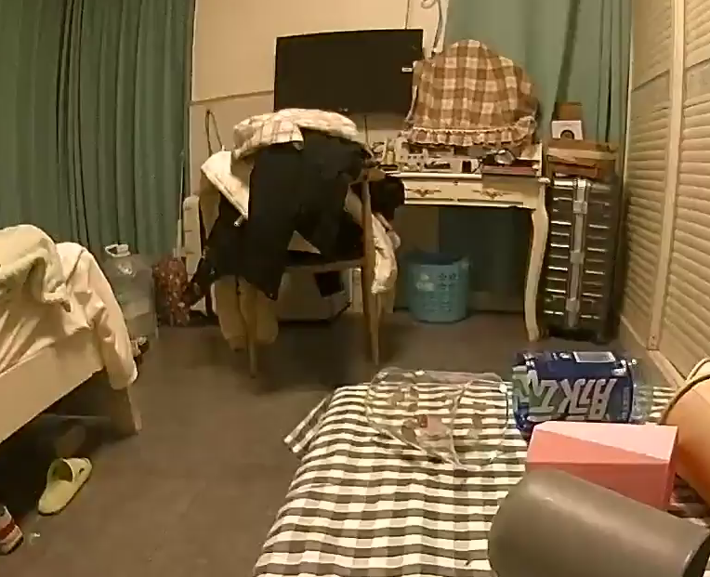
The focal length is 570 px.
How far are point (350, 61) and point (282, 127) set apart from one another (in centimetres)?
124.1

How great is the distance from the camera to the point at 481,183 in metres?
2.331

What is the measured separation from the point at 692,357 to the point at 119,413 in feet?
5.689

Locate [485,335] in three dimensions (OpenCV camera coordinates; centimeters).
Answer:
(56.5, 20.1, 244.6)

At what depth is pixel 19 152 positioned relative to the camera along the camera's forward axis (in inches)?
114.53

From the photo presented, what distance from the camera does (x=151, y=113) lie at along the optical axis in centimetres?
317.0

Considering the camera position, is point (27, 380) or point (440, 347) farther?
point (440, 347)

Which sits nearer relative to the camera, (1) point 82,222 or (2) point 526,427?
(2) point 526,427

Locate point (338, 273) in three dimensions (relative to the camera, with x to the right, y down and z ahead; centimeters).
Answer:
(-7.1, -6.6, 249.9)

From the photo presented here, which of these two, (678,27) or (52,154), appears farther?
(52,154)

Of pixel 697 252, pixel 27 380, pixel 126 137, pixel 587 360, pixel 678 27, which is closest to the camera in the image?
pixel 587 360

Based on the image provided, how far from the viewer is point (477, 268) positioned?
272.8 centimetres

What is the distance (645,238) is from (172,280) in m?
2.194

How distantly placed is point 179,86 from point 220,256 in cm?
167.3

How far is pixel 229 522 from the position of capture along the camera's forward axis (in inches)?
46.36

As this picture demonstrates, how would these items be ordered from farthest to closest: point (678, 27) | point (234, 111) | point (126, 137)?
point (126, 137) → point (234, 111) → point (678, 27)

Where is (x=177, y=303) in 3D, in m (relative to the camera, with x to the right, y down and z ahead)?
(-0.892, 0.038, 2.796)

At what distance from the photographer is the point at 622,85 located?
2.441m

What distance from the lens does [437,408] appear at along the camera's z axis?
50.5 centimetres

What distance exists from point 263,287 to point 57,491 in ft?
3.023

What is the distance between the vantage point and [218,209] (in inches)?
78.26

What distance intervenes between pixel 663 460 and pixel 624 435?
36 mm

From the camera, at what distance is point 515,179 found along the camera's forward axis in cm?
230.4
